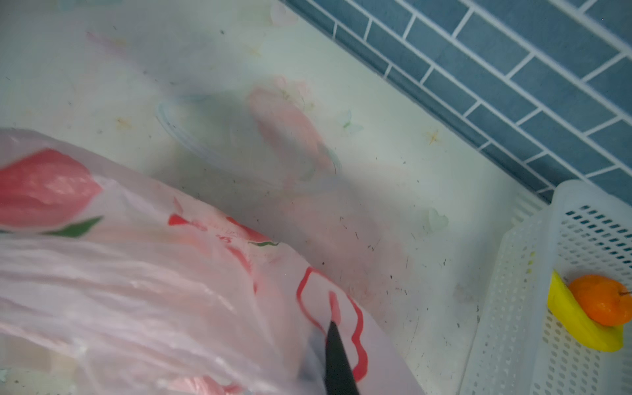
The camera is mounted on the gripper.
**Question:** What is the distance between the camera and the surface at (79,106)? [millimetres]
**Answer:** About 304 mm from the camera.

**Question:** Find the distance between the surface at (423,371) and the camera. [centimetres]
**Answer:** Its depth is about 27.8 cm.

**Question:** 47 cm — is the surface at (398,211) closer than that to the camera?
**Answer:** yes

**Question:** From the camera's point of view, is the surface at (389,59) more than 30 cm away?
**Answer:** yes

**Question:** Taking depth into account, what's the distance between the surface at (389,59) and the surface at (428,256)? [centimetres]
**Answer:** roughly 32.5 cm

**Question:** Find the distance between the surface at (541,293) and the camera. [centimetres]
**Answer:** The camera is 21.3 cm from the surface at (541,293).

